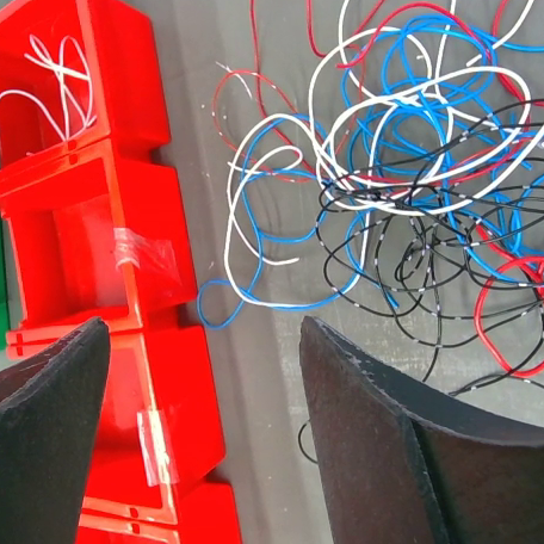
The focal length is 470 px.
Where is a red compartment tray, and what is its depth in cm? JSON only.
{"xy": [159, 444], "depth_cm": 28.3}
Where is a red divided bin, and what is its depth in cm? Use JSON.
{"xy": [94, 214], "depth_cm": 40.5}
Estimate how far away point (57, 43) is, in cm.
37.3
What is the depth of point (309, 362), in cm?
13.4
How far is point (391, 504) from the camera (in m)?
0.07
